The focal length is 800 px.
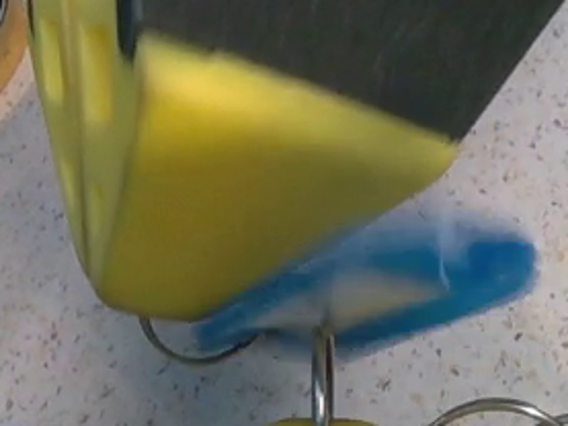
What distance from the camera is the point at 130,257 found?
0.273 ft

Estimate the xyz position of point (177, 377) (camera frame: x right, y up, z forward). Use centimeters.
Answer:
(-3.7, -5.7, 28.2)

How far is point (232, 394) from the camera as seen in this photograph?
0.887 feet

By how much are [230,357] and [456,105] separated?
0.211 metres

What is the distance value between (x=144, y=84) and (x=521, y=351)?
0.662ft

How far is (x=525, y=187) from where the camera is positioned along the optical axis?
271 millimetres

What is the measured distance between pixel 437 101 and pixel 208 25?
25 millimetres

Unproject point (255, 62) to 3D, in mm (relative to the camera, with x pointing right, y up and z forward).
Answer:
(-2, 13, 68)

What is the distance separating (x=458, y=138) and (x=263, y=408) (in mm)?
198

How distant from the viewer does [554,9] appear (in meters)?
0.081

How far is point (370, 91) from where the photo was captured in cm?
7.4

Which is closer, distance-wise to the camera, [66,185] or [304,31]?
[304,31]

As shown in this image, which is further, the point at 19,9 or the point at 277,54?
the point at 19,9

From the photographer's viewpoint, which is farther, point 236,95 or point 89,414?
point 89,414

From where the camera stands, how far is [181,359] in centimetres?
28.2

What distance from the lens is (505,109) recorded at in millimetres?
292

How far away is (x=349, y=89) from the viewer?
2.88 inches

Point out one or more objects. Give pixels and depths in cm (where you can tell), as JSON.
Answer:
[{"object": "blue-tagged key", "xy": [394, 275], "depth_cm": 8.7}, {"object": "keyring", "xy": [322, 386]}]
